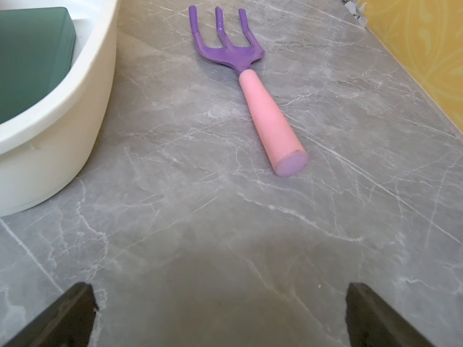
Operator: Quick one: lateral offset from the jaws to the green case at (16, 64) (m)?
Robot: left by 0.160
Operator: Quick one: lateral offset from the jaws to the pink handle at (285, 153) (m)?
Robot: right by 0.050
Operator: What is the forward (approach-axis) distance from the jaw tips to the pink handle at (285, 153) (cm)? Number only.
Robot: 10.6
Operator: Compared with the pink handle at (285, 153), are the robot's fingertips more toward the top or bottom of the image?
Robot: bottom
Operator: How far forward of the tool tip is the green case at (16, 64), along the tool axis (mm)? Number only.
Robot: 156
